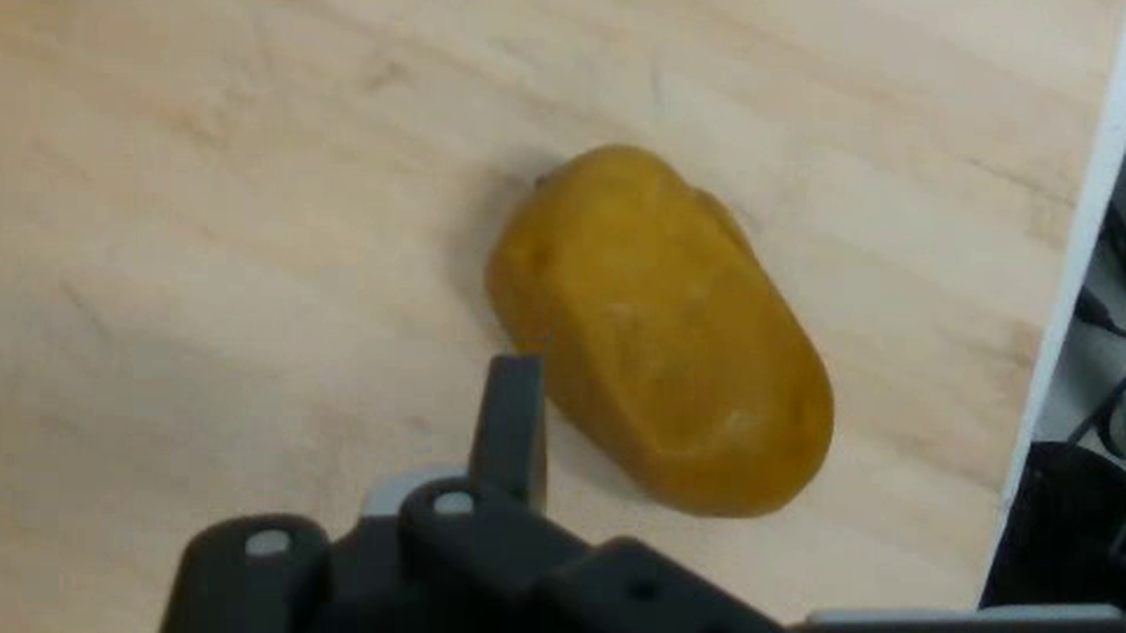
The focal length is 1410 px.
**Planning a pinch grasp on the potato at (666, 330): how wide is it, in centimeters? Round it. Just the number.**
6

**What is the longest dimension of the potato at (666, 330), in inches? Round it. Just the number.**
4

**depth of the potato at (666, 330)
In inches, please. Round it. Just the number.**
12

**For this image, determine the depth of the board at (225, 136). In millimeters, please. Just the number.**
343

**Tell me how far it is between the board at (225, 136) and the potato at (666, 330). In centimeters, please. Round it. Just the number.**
12

